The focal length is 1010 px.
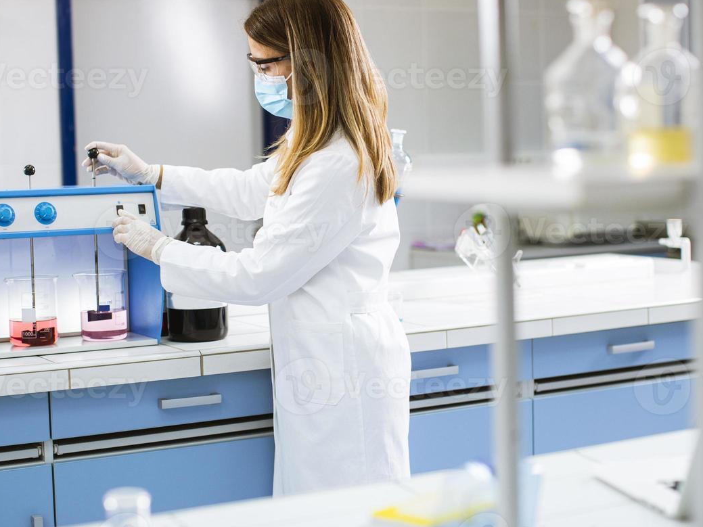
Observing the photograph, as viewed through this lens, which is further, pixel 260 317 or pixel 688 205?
pixel 260 317

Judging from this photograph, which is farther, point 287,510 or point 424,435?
point 424,435

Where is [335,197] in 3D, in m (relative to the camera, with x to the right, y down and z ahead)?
(-0.03, -0.13, 2.04)

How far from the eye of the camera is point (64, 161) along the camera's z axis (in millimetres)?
4340

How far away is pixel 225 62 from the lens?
16.1 ft

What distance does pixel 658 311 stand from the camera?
111 inches

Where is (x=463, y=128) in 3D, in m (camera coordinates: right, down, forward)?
(0.60, -0.72, 5.35)

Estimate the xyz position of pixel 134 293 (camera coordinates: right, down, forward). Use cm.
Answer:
(-51, 7, 238)

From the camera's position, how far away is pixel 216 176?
8.62ft

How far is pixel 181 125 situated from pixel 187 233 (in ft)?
8.70

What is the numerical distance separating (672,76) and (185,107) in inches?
159

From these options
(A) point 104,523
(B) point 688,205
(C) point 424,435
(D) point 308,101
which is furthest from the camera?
(C) point 424,435

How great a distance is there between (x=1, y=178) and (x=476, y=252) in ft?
7.13

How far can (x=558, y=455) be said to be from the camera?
1.63 meters

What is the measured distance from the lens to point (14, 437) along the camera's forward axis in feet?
6.86

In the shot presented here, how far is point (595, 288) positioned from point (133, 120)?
2.50 metres

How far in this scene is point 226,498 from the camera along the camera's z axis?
2.29m

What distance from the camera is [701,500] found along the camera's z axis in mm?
920

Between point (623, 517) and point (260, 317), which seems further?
point (260, 317)

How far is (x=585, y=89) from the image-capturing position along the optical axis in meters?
1.01

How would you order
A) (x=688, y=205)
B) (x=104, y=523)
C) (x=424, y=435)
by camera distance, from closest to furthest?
(x=688, y=205)
(x=104, y=523)
(x=424, y=435)

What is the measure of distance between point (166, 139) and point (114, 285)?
255cm

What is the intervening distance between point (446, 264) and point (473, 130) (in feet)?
2.88
